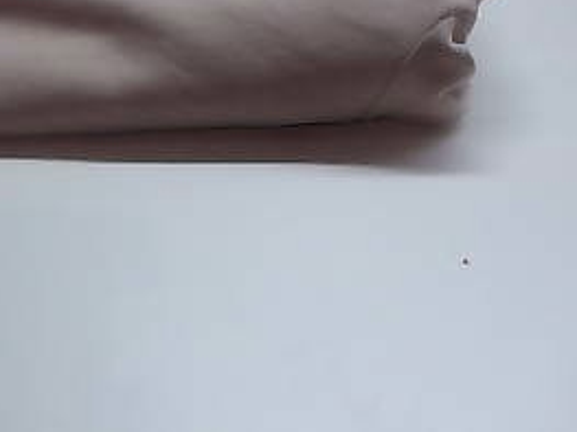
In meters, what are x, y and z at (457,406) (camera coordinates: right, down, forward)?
(0.044, 0.049, 0.257)

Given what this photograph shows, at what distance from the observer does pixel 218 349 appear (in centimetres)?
27.8

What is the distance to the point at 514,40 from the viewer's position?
0.406 metres

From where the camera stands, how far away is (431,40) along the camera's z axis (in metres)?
0.329

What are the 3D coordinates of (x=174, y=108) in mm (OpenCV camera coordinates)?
(-40, -38, 353)

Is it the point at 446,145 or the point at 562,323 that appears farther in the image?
the point at 446,145

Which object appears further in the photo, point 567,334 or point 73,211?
point 73,211

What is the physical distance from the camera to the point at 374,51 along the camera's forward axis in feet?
1.094

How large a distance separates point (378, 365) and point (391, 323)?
0.053 feet

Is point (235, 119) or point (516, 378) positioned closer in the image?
point (516, 378)

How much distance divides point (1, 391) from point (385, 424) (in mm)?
104

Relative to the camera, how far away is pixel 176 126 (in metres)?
0.361

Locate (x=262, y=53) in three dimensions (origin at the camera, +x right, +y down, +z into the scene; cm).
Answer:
(-0.9, -5.6, 34.2)

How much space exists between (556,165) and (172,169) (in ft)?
0.433

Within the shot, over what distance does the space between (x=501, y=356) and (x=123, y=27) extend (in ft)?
0.596

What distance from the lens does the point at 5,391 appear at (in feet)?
0.889

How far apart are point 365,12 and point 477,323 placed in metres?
0.117

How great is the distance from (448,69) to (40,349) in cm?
15.9

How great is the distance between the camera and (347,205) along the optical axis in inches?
12.85

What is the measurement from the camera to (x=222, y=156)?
352 mm

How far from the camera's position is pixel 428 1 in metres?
0.334
